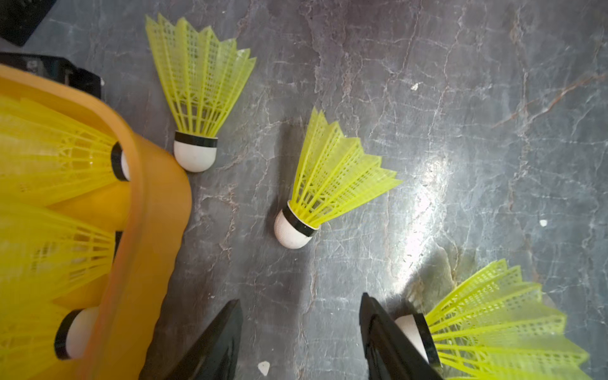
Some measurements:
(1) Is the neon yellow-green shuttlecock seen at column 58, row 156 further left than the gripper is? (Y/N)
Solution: Y.
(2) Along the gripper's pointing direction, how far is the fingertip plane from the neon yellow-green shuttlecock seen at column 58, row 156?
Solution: 54 millimeters.
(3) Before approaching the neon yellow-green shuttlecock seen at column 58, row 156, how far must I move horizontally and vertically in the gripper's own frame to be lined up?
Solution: Left 139 millimeters, up 49 millimeters.
